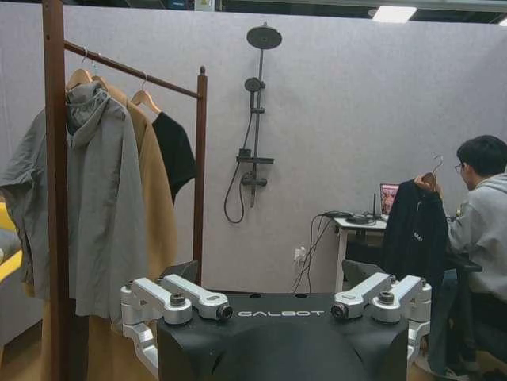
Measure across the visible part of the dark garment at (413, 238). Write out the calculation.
True size ≈ 29.8 cm
Opposite edges: (385, 233), (446, 245)
Size in pixels = √((446 - 385)² + (245 - 233)²) = 62 px
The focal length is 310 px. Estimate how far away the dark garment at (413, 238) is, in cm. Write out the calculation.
Depth = focal length · true size / size in pixels = 310 · 29.8 / 62 = 149.0 cm
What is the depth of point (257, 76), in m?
2.381
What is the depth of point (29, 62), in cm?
229.4
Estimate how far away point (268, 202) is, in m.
2.478
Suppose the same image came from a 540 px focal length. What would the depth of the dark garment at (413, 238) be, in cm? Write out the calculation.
Depth = focal length · true size / size in pixels = 540 · 29.8 / 62 = 259.5 cm
